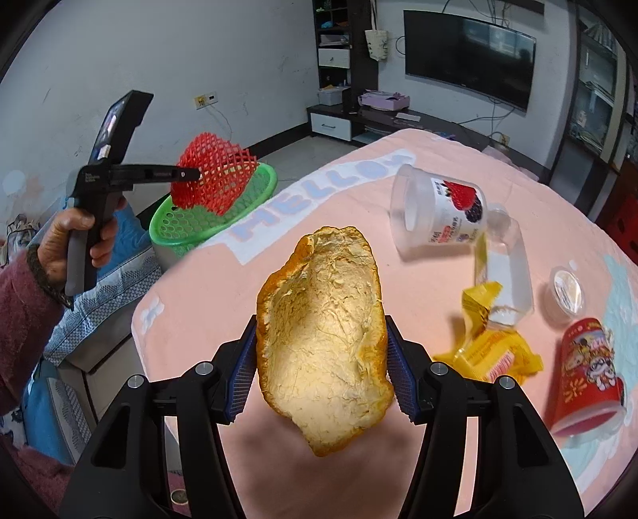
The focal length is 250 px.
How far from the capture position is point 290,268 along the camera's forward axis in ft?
0.38

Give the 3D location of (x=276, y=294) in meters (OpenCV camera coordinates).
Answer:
(-0.020, 0.017, 0.109)

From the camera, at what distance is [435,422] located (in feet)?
0.17

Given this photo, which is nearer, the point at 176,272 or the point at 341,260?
the point at 341,260

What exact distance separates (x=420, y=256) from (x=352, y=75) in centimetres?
202.6

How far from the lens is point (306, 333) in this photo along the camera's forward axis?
0.11m

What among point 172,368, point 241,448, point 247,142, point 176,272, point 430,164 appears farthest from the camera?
point 247,142

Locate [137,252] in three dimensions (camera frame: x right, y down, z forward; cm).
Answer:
(-74.5, -1.9, 79.5)

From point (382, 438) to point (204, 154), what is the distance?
0.38 m

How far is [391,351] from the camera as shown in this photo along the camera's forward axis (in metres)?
0.10

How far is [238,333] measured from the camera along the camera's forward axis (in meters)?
0.21

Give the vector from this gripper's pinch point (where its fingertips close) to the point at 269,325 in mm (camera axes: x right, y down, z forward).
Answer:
(-24, -7, -26)

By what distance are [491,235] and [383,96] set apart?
2.00 meters

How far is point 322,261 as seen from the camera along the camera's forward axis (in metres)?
0.12

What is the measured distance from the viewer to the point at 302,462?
135 mm

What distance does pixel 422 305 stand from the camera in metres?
0.22

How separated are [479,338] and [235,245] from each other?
0.922ft

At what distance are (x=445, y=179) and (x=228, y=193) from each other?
10.75 inches

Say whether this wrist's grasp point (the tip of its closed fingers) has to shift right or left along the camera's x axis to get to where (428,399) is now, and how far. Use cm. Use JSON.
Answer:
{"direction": "right", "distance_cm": 3.3}

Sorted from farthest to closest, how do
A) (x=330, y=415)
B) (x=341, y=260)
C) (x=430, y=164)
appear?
(x=430, y=164)
(x=341, y=260)
(x=330, y=415)

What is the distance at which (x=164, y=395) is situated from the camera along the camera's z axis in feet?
0.20

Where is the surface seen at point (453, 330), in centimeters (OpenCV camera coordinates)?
(12.3, 6.7, 19.7)

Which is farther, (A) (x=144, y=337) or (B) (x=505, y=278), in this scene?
(B) (x=505, y=278)

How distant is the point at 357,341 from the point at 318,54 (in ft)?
7.88

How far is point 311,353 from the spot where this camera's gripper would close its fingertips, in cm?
2.7

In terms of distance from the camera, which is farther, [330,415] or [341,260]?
[341,260]

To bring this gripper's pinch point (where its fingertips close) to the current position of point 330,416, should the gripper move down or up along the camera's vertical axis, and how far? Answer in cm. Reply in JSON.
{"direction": "down", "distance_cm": 3.2}
